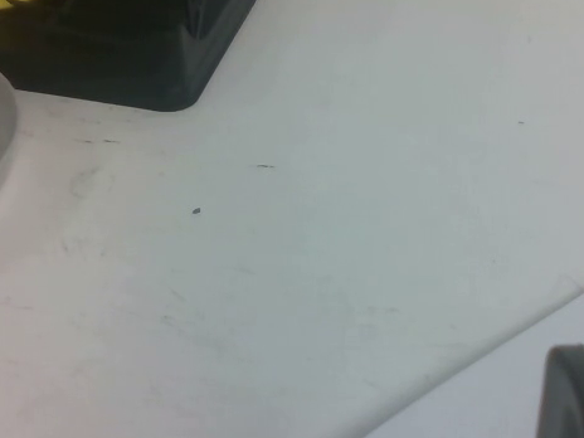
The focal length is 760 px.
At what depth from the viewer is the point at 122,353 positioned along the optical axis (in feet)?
0.87

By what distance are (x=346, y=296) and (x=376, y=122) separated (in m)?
0.13

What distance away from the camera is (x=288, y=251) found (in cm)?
31.0

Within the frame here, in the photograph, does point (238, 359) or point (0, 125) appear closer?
point (238, 359)

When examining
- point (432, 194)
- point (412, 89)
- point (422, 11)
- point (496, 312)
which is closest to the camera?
point (496, 312)

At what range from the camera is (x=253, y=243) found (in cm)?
31.3

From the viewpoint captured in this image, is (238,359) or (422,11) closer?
(238,359)

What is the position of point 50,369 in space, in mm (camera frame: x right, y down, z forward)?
(-82, 51, 259)

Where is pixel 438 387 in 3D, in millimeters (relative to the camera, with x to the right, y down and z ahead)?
(49, 57, 253)

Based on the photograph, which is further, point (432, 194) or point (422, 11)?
point (422, 11)

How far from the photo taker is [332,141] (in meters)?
0.38

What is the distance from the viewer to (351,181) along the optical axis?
1.148 feet

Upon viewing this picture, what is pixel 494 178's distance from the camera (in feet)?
1.17

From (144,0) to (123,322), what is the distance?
0.20 meters

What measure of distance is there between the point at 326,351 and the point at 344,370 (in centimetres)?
1.0

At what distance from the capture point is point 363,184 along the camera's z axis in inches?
13.72

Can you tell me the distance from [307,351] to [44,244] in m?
0.12

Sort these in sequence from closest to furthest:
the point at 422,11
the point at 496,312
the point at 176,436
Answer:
the point at 176,436 → the point at 496,312 → the point at 422,11

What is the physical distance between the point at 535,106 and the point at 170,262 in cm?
22.2

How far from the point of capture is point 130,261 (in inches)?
11.93

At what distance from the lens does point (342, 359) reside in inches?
10.42

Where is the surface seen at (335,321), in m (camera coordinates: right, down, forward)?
(0.016, 0.038, 0.279)

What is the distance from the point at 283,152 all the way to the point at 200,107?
0.06 metres
